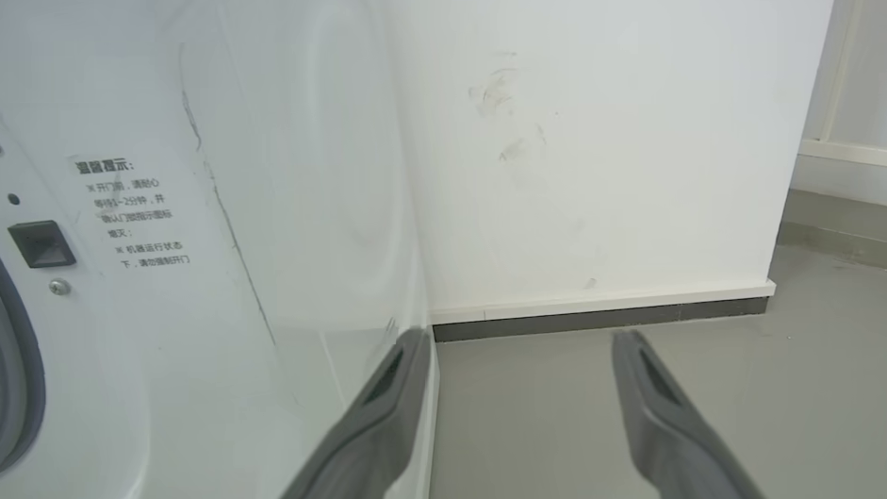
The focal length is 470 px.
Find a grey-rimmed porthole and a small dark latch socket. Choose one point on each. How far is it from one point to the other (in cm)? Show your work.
Grey-rimmed porthole: pixel (3, 358), depth ≈ 24.2 cm
Small dark latch socket: pixel (41, 243), depth ≈ 21.2 cm
Offset in the image plane ≈ 8.0 cm
Depth offset = 24.2 − 21.2 = 3.0 cm
Total distance = √(offset in the image plane² + depth offset²) = √(8.0² + 3.0²) = 8.5 cm
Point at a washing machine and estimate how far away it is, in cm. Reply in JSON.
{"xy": [224, 218], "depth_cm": 19.7}
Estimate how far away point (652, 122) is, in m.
0.781
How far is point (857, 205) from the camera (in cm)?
133.1
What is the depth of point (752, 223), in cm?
88.6
